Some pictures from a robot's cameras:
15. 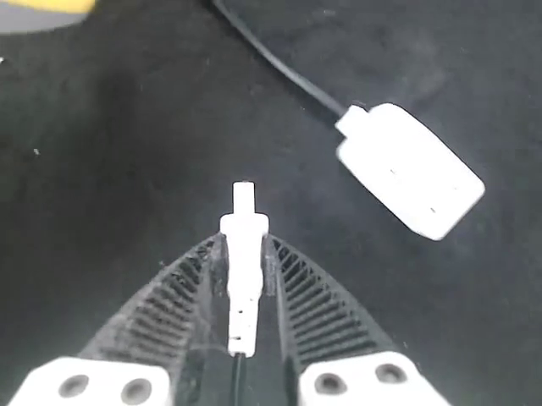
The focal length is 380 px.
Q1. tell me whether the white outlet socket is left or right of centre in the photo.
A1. Right.

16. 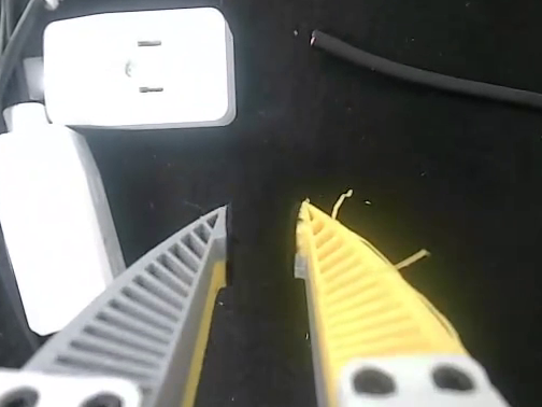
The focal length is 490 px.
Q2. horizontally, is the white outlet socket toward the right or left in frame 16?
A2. Left.

